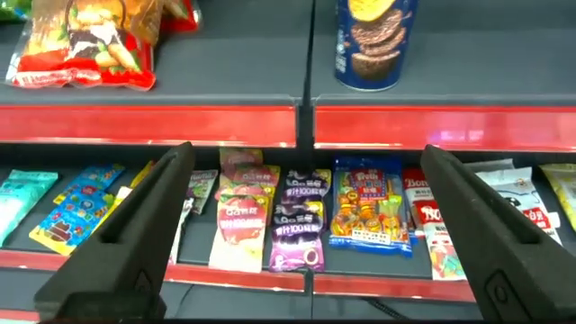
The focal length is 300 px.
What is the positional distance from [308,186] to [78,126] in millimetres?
474

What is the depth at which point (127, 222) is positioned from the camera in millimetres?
87

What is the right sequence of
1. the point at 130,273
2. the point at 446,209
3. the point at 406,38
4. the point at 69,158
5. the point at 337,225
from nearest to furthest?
the point at 130,273
the point at 446,209
the point at 406,38
the point at 337,225
the point at 69,158

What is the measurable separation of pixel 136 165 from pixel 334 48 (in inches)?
26.04

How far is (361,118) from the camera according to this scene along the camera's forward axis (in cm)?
27.0

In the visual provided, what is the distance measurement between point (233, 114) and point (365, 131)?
127 mm

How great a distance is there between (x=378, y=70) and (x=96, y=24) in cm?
29.1

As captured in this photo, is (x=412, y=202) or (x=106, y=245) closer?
(x=106, y=245)

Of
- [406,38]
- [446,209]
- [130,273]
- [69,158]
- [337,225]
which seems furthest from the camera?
[69,158]

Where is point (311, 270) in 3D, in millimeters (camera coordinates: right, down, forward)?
(49, 200, 584)

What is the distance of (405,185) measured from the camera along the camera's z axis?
68.5 cm

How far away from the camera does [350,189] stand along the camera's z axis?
661mm

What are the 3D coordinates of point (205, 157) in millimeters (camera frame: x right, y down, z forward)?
(-216, -32, 786)

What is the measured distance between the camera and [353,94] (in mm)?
274

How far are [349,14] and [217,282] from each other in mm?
559

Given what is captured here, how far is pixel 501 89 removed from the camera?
0.267 metres

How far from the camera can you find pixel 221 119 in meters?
0.293

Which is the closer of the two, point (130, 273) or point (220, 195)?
point (130, 273)

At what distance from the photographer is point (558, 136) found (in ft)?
0.844

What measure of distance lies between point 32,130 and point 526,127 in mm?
498

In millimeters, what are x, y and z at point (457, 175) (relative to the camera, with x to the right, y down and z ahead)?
(63, 2, 109)

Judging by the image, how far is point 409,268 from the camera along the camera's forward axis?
0.578 m

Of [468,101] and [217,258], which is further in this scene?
[217,258]
